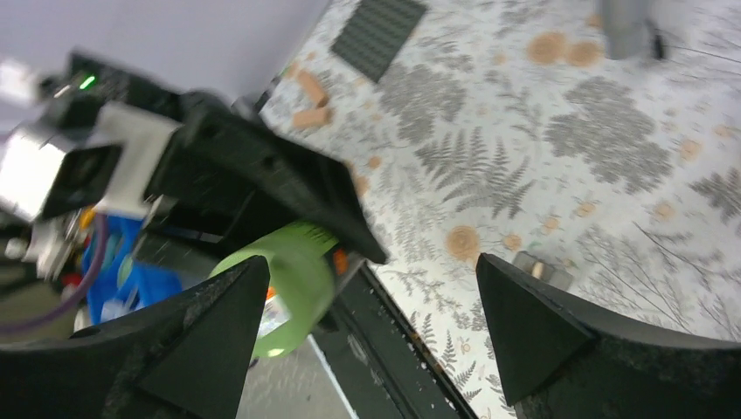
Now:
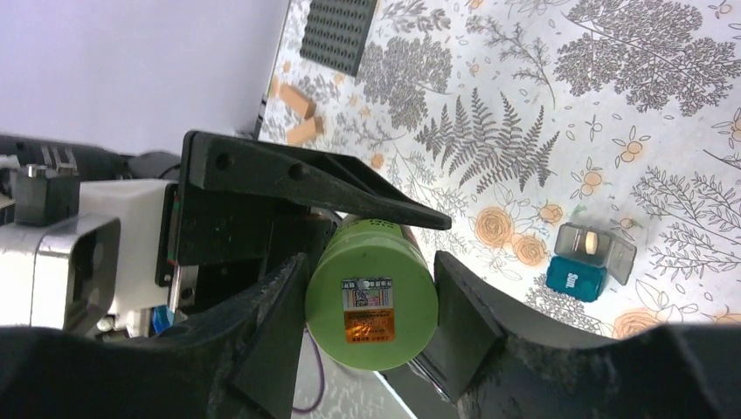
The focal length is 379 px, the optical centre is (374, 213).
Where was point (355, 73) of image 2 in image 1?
[376, 82]
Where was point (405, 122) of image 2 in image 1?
[409, 136]
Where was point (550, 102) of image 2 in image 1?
[535, 155]
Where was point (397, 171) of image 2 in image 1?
[390, 175]
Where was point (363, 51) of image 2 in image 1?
[389, 66]
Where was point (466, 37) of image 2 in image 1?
[482, 84]
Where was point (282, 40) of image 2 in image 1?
[312, 32]
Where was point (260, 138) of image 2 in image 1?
[262, 112]
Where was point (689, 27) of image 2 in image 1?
[645, 131]
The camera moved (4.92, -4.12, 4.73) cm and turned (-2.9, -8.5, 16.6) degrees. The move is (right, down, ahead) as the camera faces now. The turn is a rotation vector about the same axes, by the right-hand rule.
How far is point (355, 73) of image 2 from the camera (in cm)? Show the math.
In image 1: (376, 82)
Lens distortion: small
Corrected for the turn = (376, 82) rotated by (2.9, 8.5, -16.6) degrees = (391, 57)
Parallax in x = 391 − 355 = 36 px
Pixels from centre = 391 − 374 = 17 px
Depth = (focal length × move right − pixels from centre × move ahead) / parallax = (379 × 4.92 − 17 × 4.73) / 36 = (1864.68 − 80.41) / 36 = 1784.27 / 36 = 49.6 cm
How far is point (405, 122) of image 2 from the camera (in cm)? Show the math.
In image 1: (409, 136)
Lens distortion: small
Corrected for the turn = (409, 136) rotated by (2.9, 8.5, -16.6) degrees = (440, 99)
Parallax in x = 440 − 405 = 35 px
Pixels from centre = 440 − 374 = 66 px
Depth = (focal length × move right − pixels from centre × move ahead) / parallax = (379 × 4.92 − 66 × 4.73) / 35 = (1864.68 − 312.18) / 35 = 1552.5 / 35 = 44.4 cm
